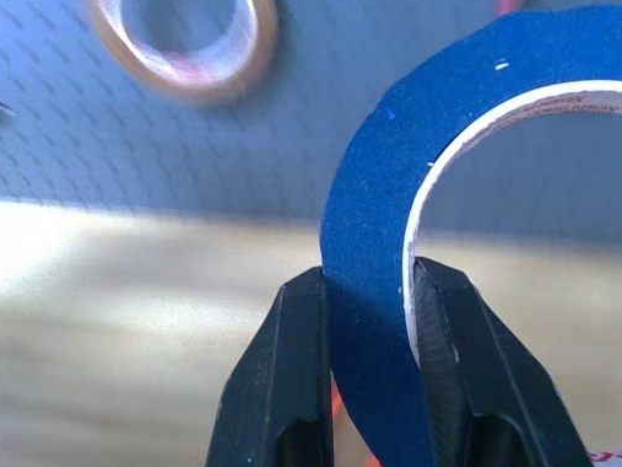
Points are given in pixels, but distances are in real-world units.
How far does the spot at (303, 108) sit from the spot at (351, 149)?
9.1 inches
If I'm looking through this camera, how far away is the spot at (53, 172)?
16.4 inches
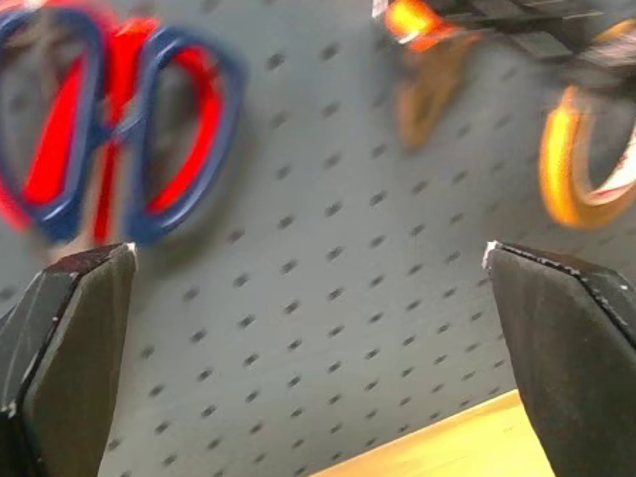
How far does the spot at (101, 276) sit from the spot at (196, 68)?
5.1 inches
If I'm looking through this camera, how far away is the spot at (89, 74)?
6.6 inches
